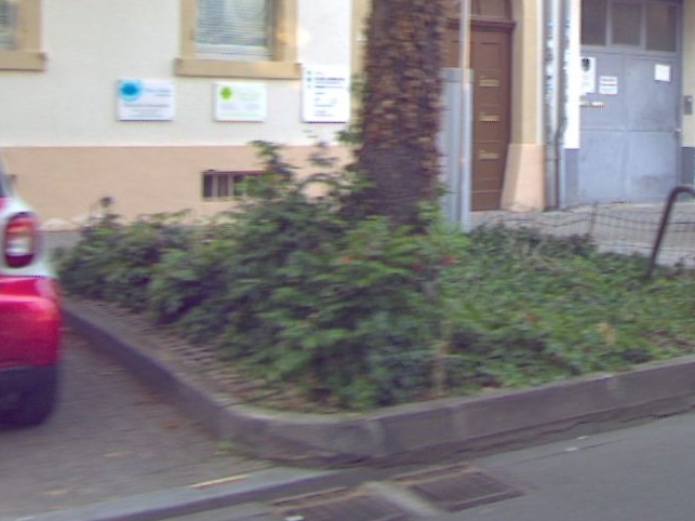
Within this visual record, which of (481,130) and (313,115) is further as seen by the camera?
(481,130)

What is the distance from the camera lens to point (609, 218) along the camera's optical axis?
40.2 feet

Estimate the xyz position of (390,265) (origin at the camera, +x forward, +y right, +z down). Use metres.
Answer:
(5.72, 0.23, 0.02)

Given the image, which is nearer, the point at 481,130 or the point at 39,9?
the point at 39,9

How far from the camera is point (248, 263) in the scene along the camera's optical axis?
19.2 ft

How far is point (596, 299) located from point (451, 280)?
4.25 ft

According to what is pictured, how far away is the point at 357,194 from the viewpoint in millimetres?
5911

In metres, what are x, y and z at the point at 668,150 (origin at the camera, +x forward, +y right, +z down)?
(15.59, 4.79, -1.56)

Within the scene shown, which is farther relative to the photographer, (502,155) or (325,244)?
(502,155)

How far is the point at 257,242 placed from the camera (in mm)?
5822

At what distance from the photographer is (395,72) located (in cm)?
581

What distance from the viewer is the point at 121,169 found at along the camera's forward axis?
11.1 metres

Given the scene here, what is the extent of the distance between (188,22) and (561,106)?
5.35 meters

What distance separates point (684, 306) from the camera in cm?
694

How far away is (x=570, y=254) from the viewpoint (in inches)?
339

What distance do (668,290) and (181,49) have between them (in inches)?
238

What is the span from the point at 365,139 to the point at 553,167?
8.52 metres

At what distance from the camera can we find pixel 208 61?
11.4 m

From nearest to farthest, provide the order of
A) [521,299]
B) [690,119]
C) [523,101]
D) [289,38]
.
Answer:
[521,299] < [289,38] < [523,101] < [690,119]

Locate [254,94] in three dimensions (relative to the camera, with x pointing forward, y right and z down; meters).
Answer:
(11.77, -1.03, -1.77)

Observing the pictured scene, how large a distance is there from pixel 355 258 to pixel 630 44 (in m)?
11.0

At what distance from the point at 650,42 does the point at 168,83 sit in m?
7.93

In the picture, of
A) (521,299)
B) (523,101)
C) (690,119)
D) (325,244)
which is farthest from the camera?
(690,119)
